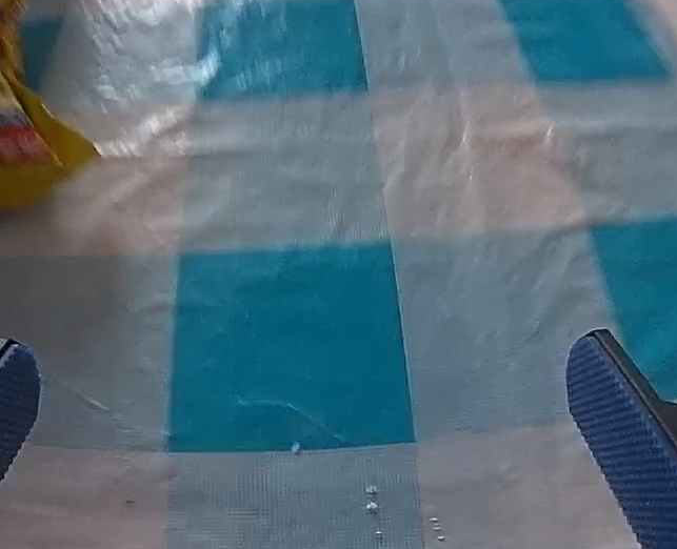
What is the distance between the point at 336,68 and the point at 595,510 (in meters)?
0.154

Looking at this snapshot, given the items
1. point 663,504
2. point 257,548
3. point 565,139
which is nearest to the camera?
point 663,504

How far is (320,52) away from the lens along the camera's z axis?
0.210m

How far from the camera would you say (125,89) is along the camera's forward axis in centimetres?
20.1

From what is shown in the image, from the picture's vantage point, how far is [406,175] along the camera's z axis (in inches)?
7.21

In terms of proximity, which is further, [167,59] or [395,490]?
[167,59]

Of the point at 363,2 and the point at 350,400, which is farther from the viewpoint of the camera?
the point at 363,2

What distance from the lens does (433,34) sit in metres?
0.215

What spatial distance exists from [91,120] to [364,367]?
4.65 inches

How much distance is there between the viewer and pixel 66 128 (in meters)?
0.163

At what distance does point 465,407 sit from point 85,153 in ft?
0.391

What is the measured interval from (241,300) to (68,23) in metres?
0.141

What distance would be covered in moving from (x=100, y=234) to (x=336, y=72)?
9.2 centimetres

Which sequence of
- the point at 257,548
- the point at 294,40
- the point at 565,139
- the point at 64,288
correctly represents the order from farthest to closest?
the point at 294,40 → the point at 565,139 → the point at 64,288 → the point at 257,548

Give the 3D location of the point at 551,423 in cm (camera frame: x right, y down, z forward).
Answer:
(5.0, 3.6, 14.6)

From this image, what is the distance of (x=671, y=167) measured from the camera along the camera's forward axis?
184mm

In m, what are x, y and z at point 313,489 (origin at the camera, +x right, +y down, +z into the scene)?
(-0.005, 0.048, 0.139)

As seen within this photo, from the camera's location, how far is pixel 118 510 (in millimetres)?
135

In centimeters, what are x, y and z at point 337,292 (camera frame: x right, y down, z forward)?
(0.0, 0.5, 16.4)

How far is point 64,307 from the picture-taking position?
0.160 metres

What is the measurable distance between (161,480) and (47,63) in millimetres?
154

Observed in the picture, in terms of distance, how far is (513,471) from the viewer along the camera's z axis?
0.140 m

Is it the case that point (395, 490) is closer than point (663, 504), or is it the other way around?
point (663, 504)
